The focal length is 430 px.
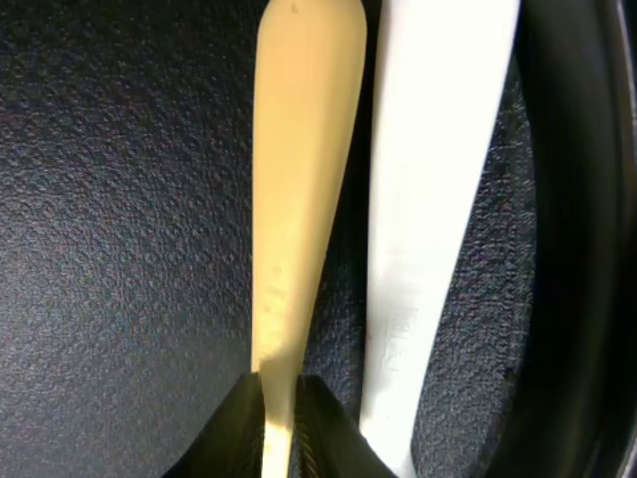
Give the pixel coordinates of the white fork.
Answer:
(429,174)

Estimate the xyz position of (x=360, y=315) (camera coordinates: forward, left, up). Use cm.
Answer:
(9.9, -0.9, -1.7)

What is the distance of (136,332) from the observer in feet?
0.363

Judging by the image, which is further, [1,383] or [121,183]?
[1,383]

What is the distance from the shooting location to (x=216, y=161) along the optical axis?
0.095 m

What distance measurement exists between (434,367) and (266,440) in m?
0.042

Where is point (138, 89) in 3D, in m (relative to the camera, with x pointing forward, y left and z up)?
(0.093, 0.040, 0.034)

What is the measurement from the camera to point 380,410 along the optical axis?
0.100m

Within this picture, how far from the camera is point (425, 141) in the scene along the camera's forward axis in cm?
7.8

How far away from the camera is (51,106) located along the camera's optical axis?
0.314ft

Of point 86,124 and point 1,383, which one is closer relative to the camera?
point 86,124

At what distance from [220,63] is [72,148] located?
1.67 inches

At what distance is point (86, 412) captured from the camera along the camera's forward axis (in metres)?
0.121

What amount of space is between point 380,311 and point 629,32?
6.3cm

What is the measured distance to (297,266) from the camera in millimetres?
83

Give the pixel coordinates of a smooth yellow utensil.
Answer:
(303, 199)

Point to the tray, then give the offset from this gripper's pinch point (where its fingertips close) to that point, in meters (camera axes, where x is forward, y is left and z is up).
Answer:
[19,199], offset (0.009, 0.068, 0.045)

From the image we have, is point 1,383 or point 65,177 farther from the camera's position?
point 1,383

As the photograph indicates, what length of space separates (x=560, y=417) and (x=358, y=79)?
84 mm

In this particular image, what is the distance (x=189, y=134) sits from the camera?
94 millimetres
